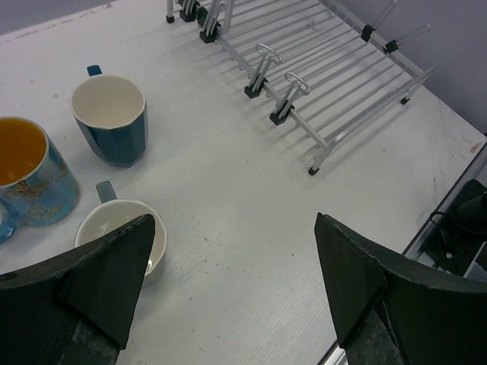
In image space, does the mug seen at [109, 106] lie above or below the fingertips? Above
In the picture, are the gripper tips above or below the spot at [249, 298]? Above
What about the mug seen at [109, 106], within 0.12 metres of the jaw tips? No
